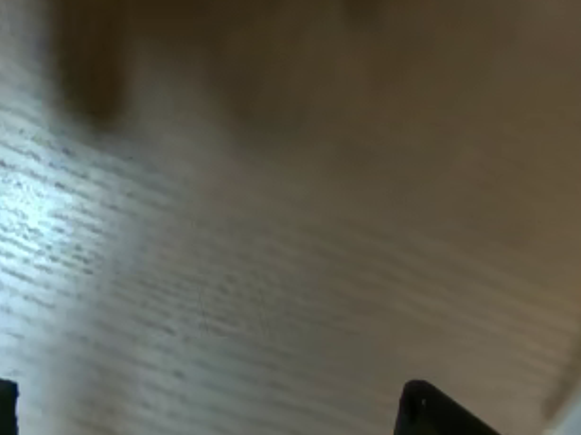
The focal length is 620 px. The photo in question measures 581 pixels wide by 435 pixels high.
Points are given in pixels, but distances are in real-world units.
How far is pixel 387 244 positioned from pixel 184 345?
0.197ft

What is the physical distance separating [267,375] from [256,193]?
0.056 m

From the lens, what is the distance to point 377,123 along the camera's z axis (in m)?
0.151

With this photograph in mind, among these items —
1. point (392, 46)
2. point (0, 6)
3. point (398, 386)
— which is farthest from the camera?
point (398, 386)

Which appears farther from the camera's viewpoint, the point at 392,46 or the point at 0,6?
the point at 392,46

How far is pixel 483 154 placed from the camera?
161mm

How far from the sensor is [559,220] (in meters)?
0.175

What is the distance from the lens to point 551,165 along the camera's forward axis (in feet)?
0.547

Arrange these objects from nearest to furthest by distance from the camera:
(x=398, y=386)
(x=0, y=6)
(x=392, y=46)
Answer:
(x=0, y=6)
(x=392, y=46)
(x=398, y=386)

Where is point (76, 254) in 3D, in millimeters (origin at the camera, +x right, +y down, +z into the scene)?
(-53, 9, 147)

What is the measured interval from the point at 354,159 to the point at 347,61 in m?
0.024

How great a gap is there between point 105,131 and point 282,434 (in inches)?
4.17

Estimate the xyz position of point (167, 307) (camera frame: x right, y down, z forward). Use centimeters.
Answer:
(-3.2, 2.4, 15.9)

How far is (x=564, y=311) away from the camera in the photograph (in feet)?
0.620

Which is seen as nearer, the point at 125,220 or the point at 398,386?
the point at 125,220

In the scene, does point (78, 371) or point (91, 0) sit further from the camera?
point (78, 371)

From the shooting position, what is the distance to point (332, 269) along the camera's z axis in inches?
6.51

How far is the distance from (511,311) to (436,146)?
0.058 m

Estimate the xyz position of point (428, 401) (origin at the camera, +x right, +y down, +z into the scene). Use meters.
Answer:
(0.018, 0.025, 0.087)

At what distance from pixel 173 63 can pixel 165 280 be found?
0.183 ft

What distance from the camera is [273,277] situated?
6.41 inches

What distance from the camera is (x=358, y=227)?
16.2cm

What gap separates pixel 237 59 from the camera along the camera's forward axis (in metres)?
0.136
